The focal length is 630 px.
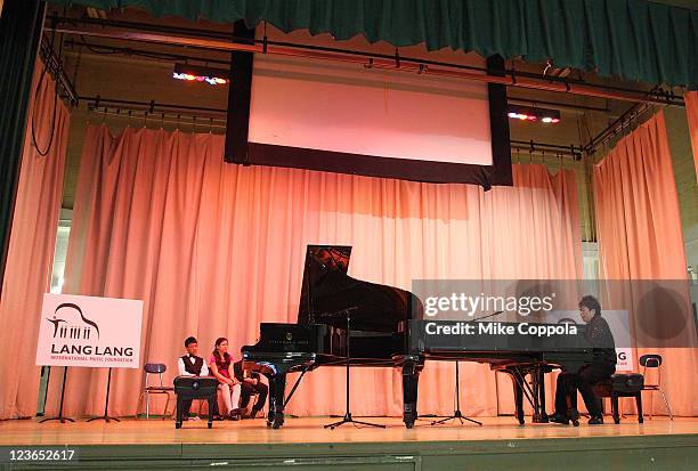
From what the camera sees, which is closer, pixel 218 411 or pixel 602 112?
pixel 218 411

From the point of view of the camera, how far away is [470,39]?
5.78 metres

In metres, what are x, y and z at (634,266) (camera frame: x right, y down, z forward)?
(3.97, 0.43, 8.81)

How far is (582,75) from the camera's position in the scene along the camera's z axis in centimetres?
927

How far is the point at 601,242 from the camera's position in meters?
9.68

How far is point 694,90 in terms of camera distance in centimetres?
639

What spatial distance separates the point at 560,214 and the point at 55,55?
7.41 meters

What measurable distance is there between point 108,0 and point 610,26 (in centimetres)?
452

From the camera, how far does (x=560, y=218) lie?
32.4 ft

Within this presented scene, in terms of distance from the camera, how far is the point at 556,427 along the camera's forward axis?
5129 millimetres

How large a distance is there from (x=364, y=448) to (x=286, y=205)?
5830 mm

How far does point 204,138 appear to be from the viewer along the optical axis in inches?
353

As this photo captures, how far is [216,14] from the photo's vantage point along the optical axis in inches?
208

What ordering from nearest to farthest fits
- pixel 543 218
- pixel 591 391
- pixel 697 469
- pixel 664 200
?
pixel 697 469
pixel 591 391
pixel 664 200
pixel 543 218

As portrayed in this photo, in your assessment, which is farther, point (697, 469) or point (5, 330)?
point (5, 330)

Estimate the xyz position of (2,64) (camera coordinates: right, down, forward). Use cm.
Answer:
(-268, -133, 492)

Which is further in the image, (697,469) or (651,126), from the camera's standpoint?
(651,126)

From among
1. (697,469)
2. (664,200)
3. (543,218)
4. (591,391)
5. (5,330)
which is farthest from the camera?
(543,218)

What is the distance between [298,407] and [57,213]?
3983 mm

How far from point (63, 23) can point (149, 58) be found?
7.57 feet

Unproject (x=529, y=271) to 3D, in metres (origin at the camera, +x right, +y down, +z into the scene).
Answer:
(2.71, 0.55, 9.50)

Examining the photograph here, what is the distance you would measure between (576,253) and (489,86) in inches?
152

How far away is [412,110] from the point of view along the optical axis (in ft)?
22.0
